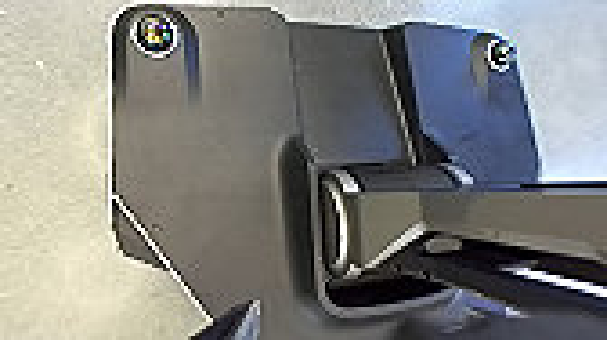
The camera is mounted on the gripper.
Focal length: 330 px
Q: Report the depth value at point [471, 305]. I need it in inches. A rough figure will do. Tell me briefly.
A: The camera is separated from point [471, 305] by 19 in.
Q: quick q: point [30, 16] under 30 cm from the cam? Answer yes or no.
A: No.
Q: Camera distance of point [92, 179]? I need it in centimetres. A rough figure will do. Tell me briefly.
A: The distance between the lens and point [92, 179] is 65 cm.
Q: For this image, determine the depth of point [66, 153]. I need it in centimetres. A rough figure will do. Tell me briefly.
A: The depth of point [66, 153] is 63 cm.
